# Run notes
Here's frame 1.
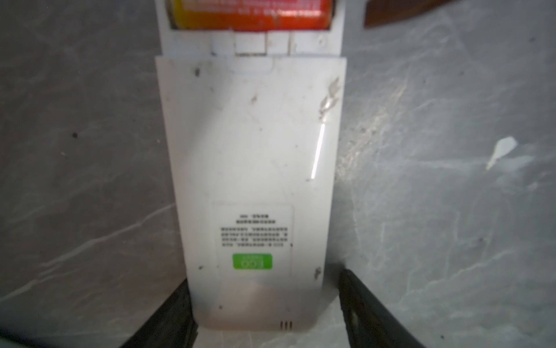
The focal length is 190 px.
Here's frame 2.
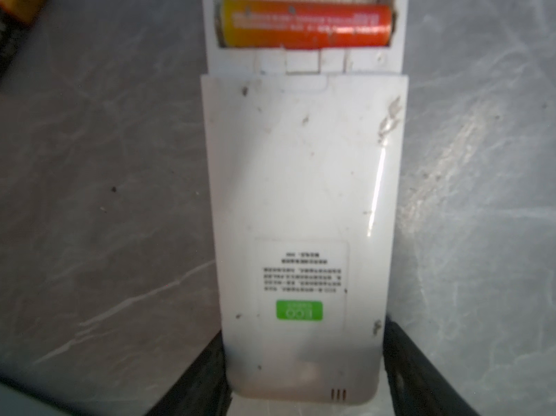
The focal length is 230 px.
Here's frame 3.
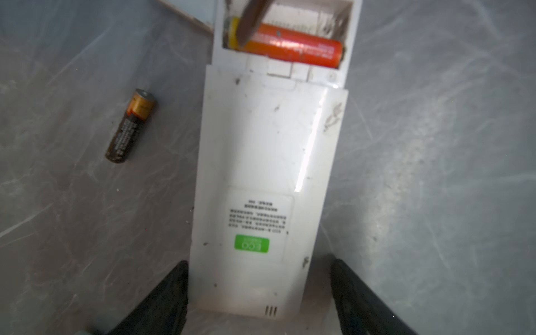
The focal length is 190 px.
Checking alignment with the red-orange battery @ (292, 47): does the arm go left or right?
right
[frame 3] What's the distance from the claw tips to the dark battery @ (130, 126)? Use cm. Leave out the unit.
10
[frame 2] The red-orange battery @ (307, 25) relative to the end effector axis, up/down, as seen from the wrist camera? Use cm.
up: 10
